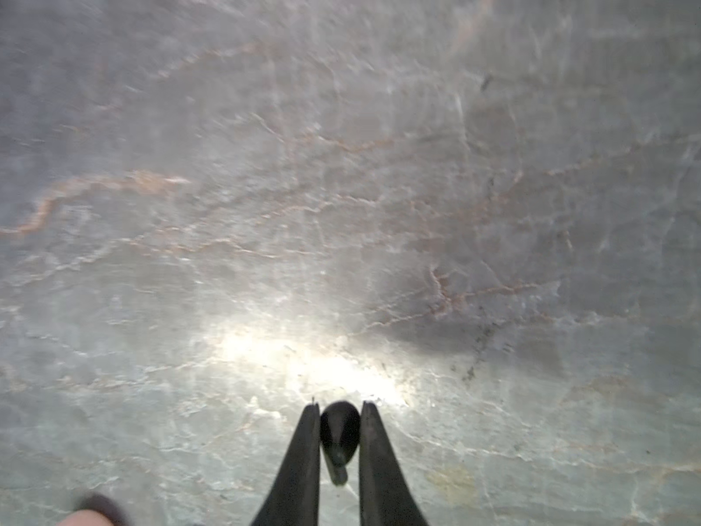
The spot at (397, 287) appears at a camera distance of 13 centimeters.
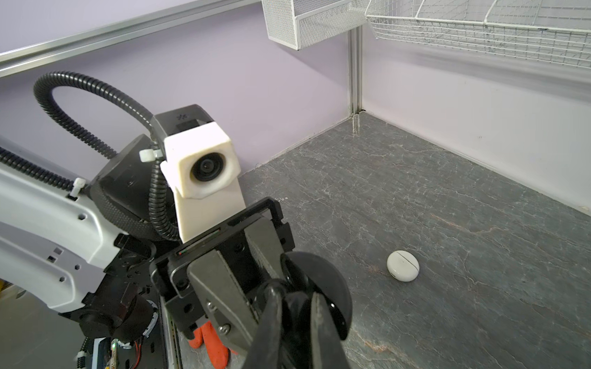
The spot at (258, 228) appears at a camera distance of 17 centimeters.
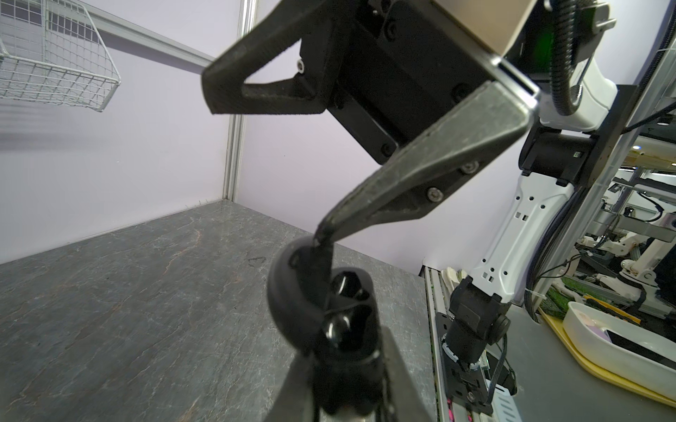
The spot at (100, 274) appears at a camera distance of 41 centimeters.
